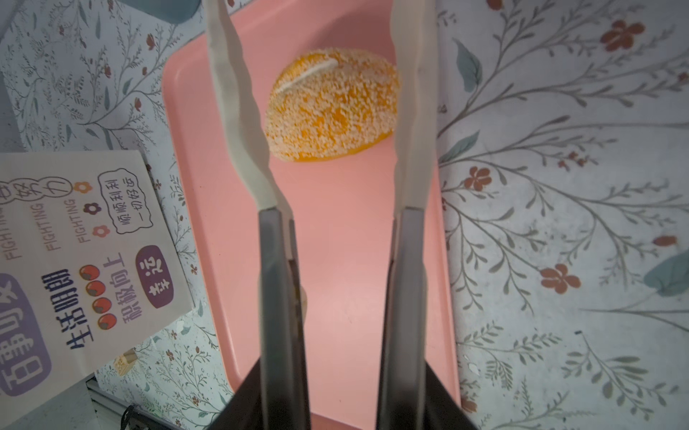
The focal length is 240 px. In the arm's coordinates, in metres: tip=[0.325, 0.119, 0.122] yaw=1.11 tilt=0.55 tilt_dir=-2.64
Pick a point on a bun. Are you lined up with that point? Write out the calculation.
Bun: at (332, 108)
Where the gripper would land: (401, 255)
Gap right in the picture: about -0.030 m
Gap up in the picture: about 0.097 m
Picture right, in the arm's axes = (cos(yaw), sin(yaw)) = (cos(1.11), sin(1.11)) = (0.445, 0.896)
Picture up, in the arm's axes = (-sin(yaw), cos(yaw)) = (-0.896, 0.445)
Move = gap right * picture right + gap up * picture up = -0.030 * (0.445, 0.896) + 0.097 * (-0.896, 0.445) = (-0.100, 0.016) m
New position = tip + move = (0.325, 0.119) + (-0.100, 0.016) = (0.225, 0.135) m
Distance to move = sqrt((-0.100)^2 + 0.016^2) = 0.101 m
Lined up (within 0.02 m)? 0.101 >= 0.02, so no
